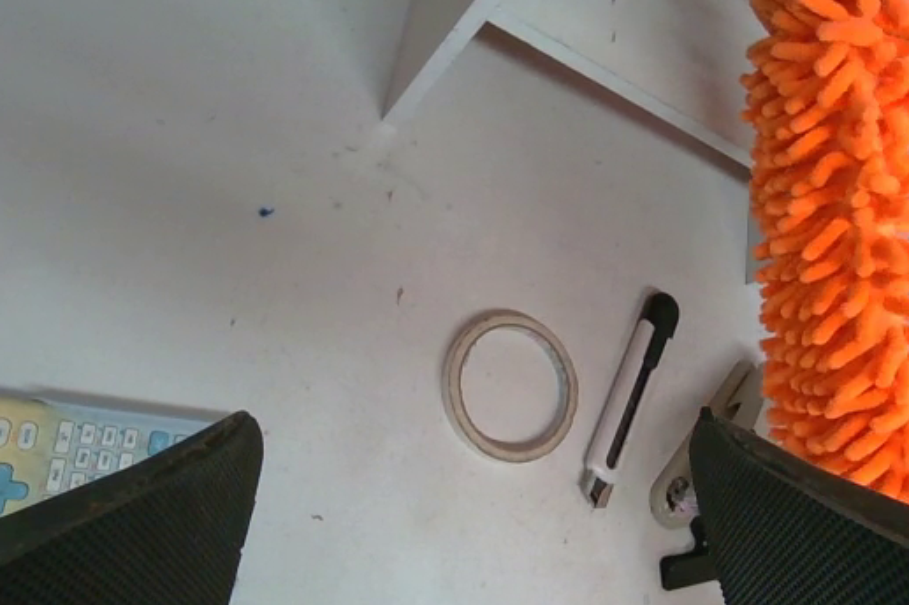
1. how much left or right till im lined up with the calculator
Left: 19.4 cm.
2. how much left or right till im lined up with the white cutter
Right: 10.2 cm.
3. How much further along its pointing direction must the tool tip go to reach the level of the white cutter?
18.7 cm.
